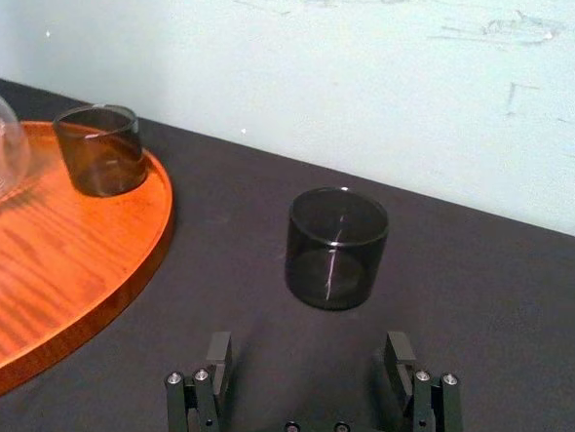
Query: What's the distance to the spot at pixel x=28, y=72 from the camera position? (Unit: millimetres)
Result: 566 millimetres.
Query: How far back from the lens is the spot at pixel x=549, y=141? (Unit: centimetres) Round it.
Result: 32 centimetres.
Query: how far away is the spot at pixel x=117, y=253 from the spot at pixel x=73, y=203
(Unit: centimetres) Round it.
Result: 8 centimetres.
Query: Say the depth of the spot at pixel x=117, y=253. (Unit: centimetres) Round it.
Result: 28 centimetres.
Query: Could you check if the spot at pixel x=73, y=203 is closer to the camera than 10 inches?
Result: No.
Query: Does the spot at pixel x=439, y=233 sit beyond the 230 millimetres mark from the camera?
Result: Yes.
